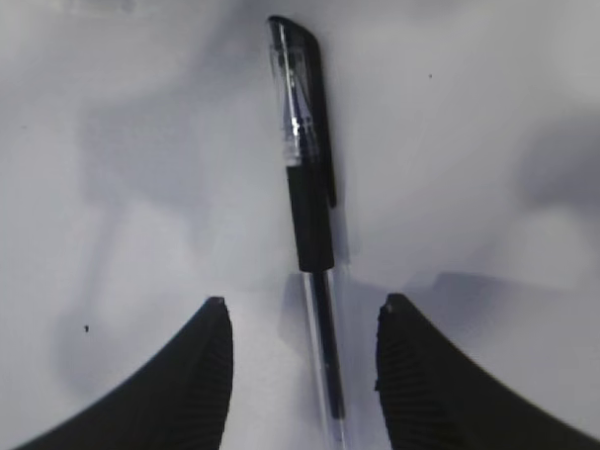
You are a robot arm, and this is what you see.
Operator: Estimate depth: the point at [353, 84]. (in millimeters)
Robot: roughly 133 mm
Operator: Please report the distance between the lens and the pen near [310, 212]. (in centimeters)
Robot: roughly 13.3 cm
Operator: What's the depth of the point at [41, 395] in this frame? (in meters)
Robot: roughly 0.155 m
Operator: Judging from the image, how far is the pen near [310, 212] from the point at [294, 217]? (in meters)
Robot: roughly 0.005 m
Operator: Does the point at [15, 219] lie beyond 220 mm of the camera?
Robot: no
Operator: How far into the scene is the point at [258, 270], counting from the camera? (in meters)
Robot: roughly 0.144 m
